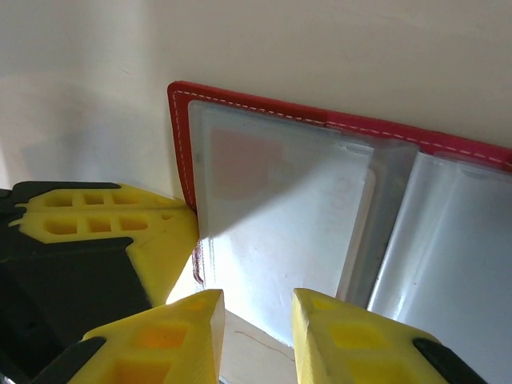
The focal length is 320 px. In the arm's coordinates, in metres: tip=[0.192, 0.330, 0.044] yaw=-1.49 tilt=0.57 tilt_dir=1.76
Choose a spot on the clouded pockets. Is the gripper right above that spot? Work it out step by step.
Clouded pockets: pixel (272, 233)
Going straight down, the gripper lands at: (292, 262)
Error right in the image ≈ -0.008 m
Error up in the image ≈ 0.009 m
Image right, in the arm's axes = (cos(yaw), sin(yaw)) = (cos(-1.49), sin(-1.49)) = (0.081, -0.997)
Image up, in the arm's axes = (-sin(yaw), cos(yaw)) = (0.997, 0.081)
Move = error right × image right + error up × image up = -0.008 × (0.081, -0.997) + 0.009 × (0.997, 0.081) = (0.008, 0.009) m
New position = tip + move = (0.192, 0.330) + (0.008, 0.009) = (0.200, 0.339) m
Distance to move = √(0.008² + 0.009²) = 0.012 m
Lined up (within 0.02 m)? 0.012 < 0.02, so yes
